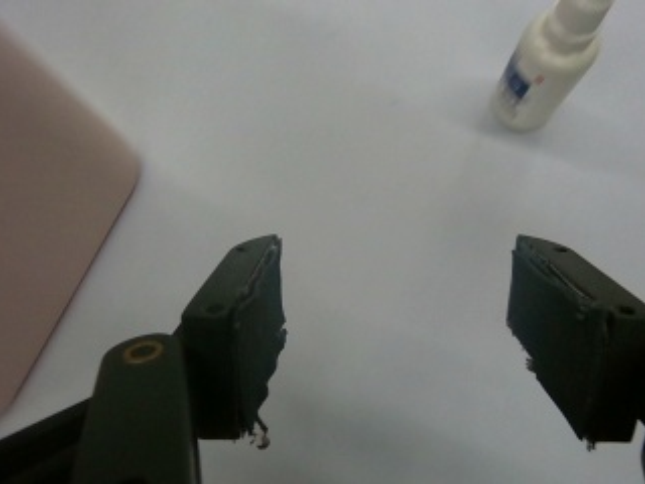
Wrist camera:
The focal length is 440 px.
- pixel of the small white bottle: [549, 67]
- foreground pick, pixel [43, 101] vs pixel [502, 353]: Pixel [43, 101]
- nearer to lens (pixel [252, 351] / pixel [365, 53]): Pixel [252, 351]
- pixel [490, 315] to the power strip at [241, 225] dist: Not in the image
